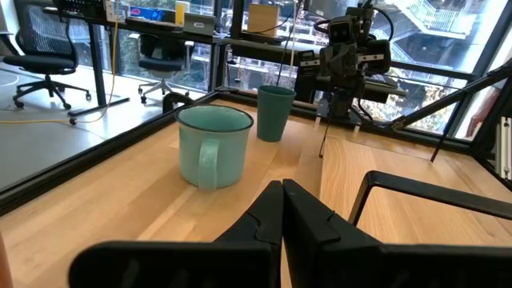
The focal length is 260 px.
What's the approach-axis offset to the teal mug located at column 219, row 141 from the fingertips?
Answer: Still 223 mm.
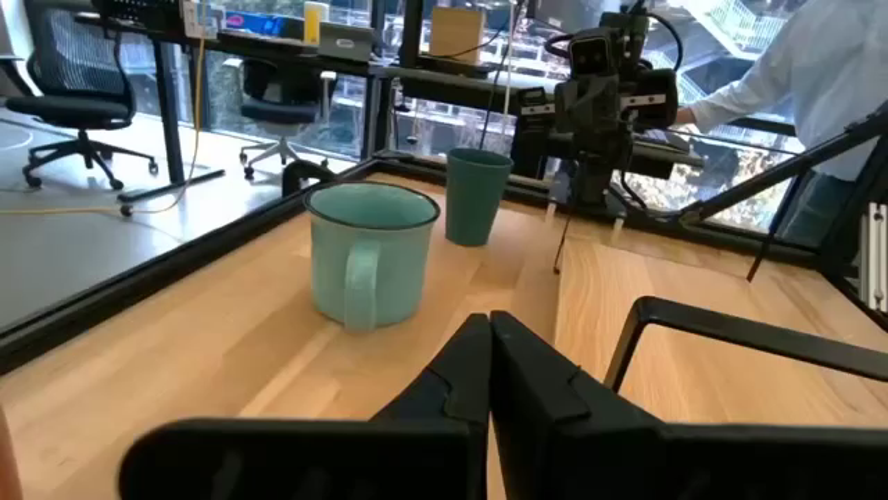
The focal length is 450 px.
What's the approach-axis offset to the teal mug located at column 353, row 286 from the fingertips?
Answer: Still 196 mm.
